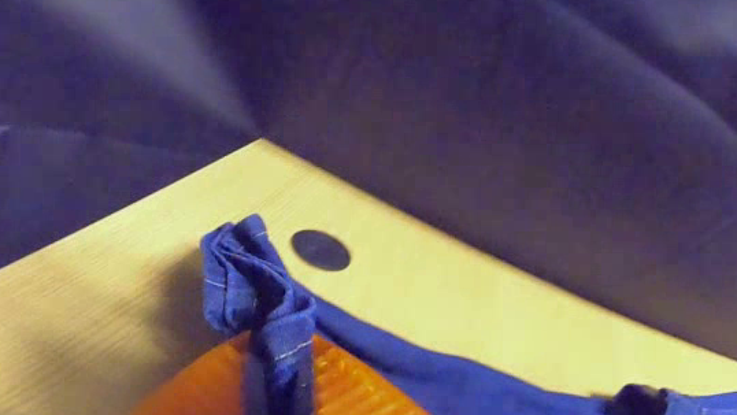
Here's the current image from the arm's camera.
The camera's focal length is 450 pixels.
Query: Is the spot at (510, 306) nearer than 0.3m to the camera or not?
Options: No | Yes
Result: No
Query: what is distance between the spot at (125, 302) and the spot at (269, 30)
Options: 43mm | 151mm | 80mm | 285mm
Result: 285mm
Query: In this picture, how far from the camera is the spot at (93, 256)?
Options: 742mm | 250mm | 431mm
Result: 250mm
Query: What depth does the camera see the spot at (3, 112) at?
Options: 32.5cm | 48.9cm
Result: 32.5cm
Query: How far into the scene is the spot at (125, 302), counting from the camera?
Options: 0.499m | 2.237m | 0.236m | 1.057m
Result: 0.236m
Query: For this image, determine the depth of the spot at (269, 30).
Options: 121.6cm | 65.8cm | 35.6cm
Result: 35.6cm
